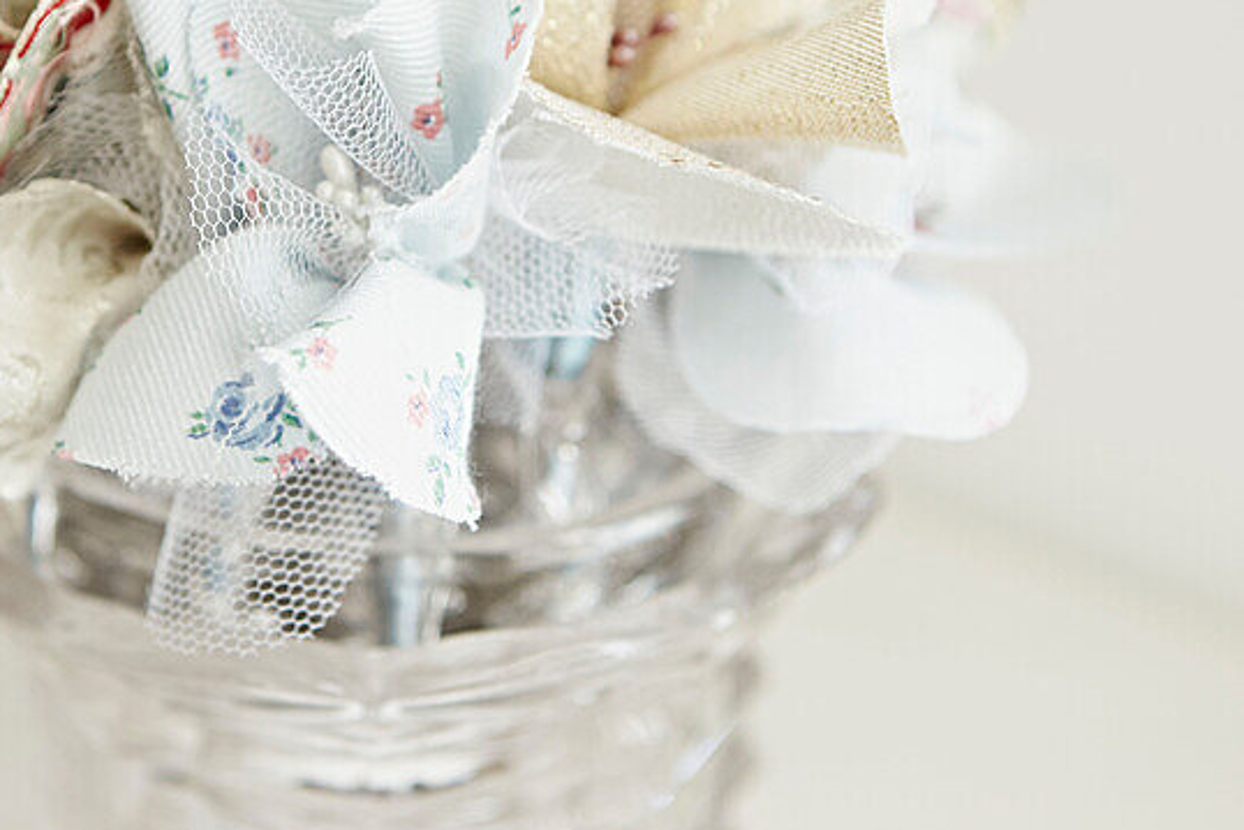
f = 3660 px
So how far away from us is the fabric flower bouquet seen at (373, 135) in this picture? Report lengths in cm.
roughly 57.0 cm
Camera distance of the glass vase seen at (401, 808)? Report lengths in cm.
roughly 64.4 cm
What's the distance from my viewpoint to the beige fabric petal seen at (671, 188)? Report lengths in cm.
roughly 57.2 cm
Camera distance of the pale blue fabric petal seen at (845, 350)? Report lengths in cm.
roughly 61.3 cm
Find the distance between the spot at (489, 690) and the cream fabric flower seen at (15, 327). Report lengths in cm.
roughly 10.3 cm
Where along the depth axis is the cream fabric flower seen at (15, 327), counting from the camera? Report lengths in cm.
roughly 57.9 cm
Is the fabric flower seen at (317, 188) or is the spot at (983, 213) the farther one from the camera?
the spot at (983, 213)
